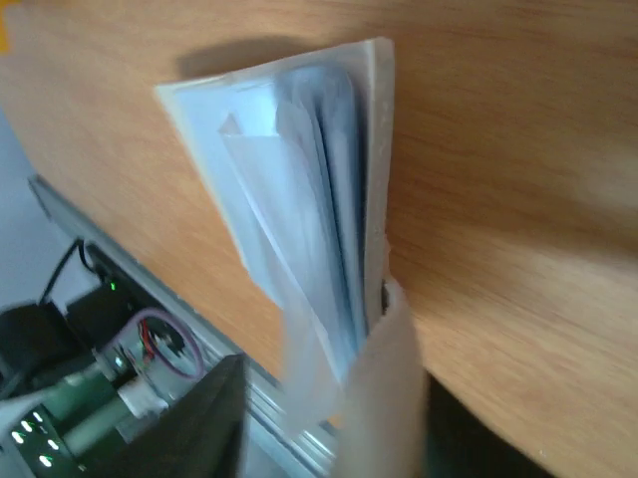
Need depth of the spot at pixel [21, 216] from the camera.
62.6 cm
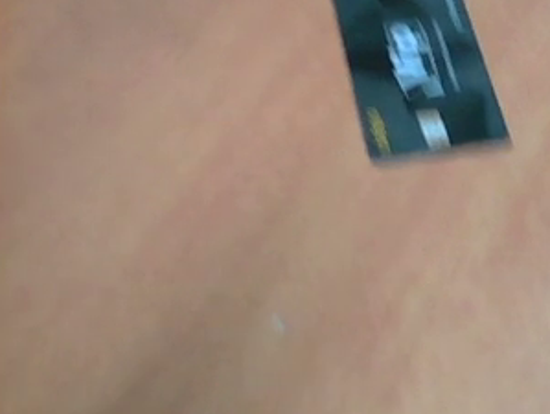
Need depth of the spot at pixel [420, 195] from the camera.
25.8 cm
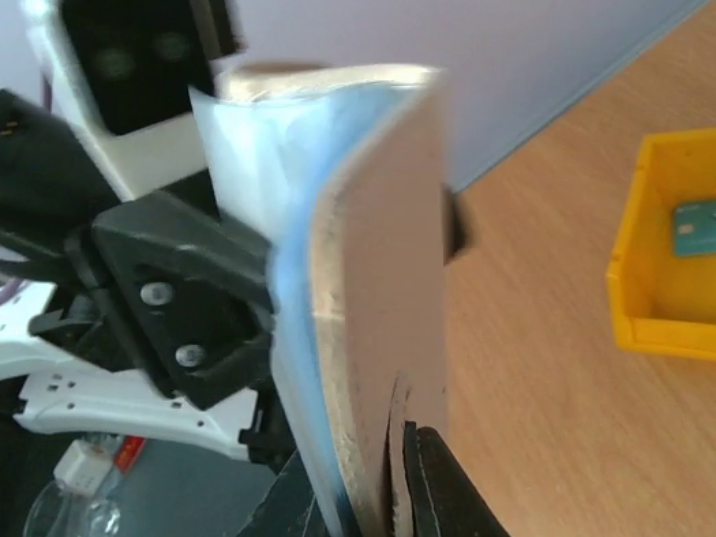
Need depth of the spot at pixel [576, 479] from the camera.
42.7 cm
